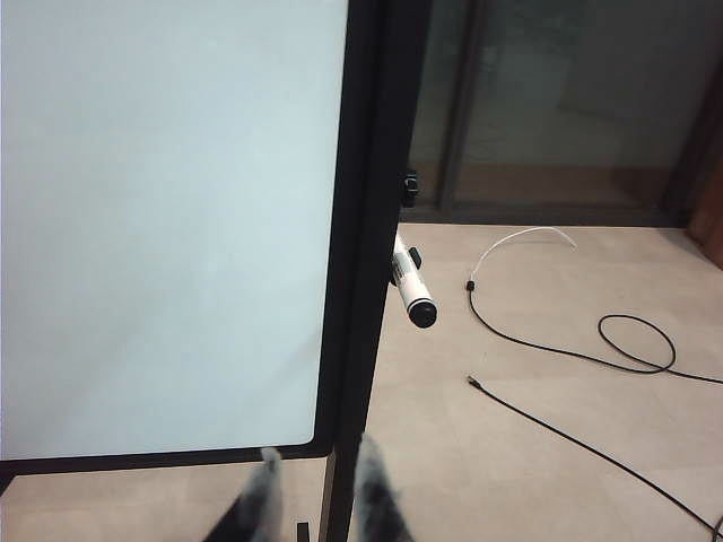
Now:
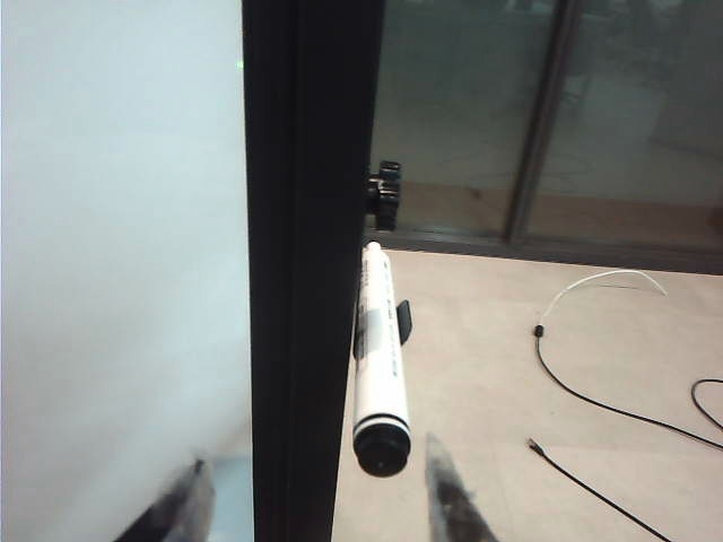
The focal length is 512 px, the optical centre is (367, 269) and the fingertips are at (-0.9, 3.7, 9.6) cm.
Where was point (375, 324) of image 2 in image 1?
[404, 259]
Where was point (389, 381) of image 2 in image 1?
[420, 285]
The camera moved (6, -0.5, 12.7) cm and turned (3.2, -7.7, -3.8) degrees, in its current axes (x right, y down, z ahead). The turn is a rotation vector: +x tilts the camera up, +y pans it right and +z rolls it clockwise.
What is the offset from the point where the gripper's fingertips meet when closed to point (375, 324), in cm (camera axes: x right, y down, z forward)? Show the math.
In image 1: (404, 259)
Lens distortion: small
Without the rotation = (404, 259) rotated by (-3.2, 7.7, 3.8) degrees = (474, 293)
Shift in x = 474 - 375 = 99 px
Pixels from centre = 474 - 367 = 107 px
Depth = (focal length * move right - pixels from centre * move ahead) / shift = (512 * 6 - 107 * 12.7) / 99 = (3072 - 1358.9) / 99 = 1713.1 / 99 = 17.3 cm
Right of the camera = (x - centre x) * depth / focal length = (375 - 367) * 17.3 / 512 = 0.3 cm
Down from the camera = (y - centre y) * depth / focal length = (324 - 269) * 17.3 / 512 = 1.9 cm
Offset = (right, down, depth) - fingertips = (0.3, 1.9, 17.3) - (-0.9, 3.7, 9.6) = (1.2, -1.8, 7.7) cm
Would closing now pinch that exact spot? no
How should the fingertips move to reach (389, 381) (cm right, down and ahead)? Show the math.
In image 1: (420, 285)
Lens distortion: small
Without the rotation = (420, 285) rotated by (-3.2, 7.7, 3.8) degrees = (489, 320)
Shift in x = 489 - 389 = 100 px
Pixels from centre = 489 - 367 = 122 px
Depth = (focal length * move right - pixels from centre * move ahead) / shift = (512 * 6 - 122 * 12.7) / 100 = (3072 - 1549.4) / 100 = 1522.6 / 100 = 15.2 cm
Right of the camera = (x - centre x) * depth / focal length = (389 - 367) * 15.2 / 512 = 0.7 cm
Down from the camera = (y - centre y) * depth / focal length = (381 - 269) * 15.2 / 512 = 3.3 cm
Offset = (right, down, depth) - fingertips = (0.7, 3.3, 15.2) - (-0.9, 3.7, 9.6) = (1.6, -0.4, 5.6) cm
Would closing now pinch that exact spot? no
